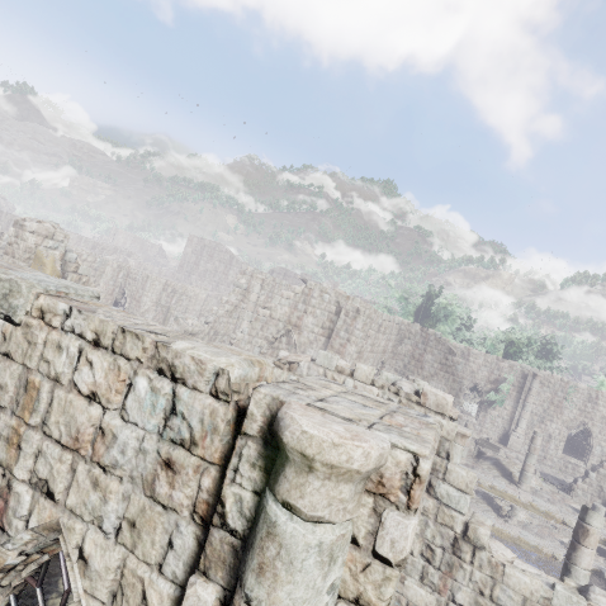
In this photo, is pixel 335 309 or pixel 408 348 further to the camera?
pixel 408 348

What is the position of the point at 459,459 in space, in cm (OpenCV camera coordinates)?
(433, 429, 1109)

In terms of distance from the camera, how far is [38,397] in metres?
4.13

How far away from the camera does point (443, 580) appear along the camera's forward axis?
8355mm

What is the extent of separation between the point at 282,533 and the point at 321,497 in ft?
1.09

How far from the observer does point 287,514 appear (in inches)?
99.3

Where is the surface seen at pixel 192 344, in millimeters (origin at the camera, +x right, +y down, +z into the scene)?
(-951, 356, 3624)

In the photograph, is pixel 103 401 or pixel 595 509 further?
pixel 595 509

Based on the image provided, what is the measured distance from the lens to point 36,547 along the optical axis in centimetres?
399

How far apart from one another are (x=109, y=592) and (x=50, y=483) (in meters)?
1.10

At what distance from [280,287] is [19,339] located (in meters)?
27.6

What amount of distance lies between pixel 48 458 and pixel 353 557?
119 inches

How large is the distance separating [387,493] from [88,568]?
2805 mm

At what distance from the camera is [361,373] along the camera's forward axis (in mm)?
9616

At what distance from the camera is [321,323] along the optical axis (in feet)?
68.8

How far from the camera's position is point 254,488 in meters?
2.90

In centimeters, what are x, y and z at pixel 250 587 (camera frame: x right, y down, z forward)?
(-31, 172, 257)

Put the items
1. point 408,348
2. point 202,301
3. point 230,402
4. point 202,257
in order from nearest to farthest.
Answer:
point 230,402 < point 408,348 < point 202,301 < point 202,257

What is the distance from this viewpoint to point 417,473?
2.47m

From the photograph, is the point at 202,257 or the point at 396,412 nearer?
the point at 396,412

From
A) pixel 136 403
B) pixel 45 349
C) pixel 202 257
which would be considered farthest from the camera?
pixel 202 257

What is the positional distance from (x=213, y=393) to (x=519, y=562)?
27.6ft

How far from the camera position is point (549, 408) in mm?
32370
